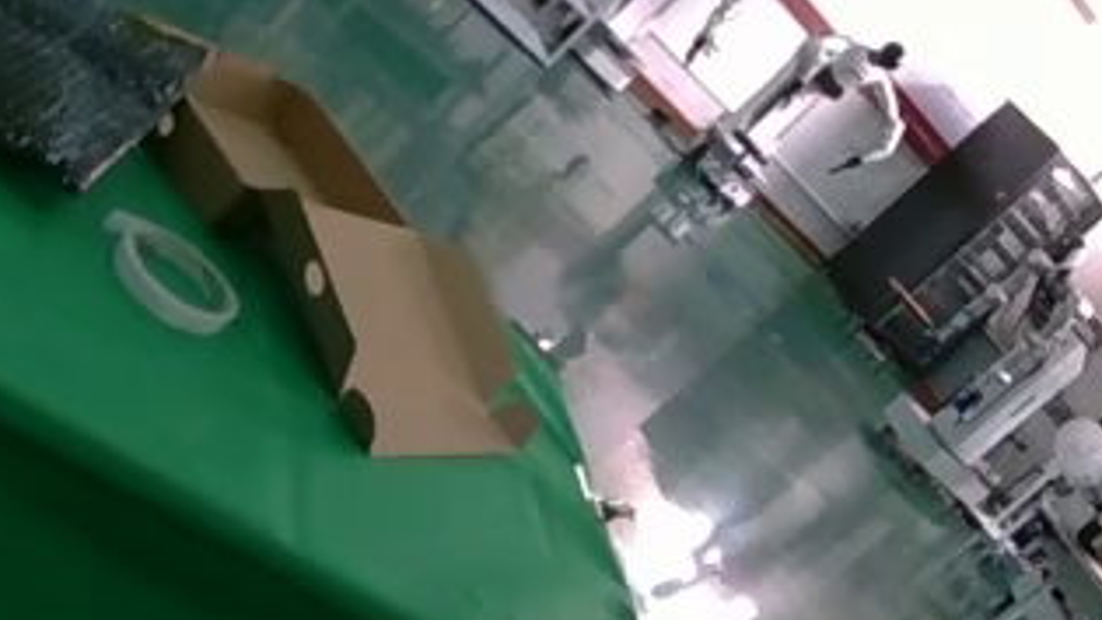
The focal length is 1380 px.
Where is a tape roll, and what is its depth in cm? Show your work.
Position in the image: (145, 243)
Edges: (110, 215), (221, 326)
Span in the image = sqrt((221 - 110)**2 + (326 - 215)**2) = 157 px
Real span ~ 10.4 cm
Depth = focal length * real span / span in the image = 1380 * 10.4 / 157 = 91.4 cm
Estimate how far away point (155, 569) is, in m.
0.809
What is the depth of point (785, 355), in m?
6.964
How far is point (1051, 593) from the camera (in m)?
6.399
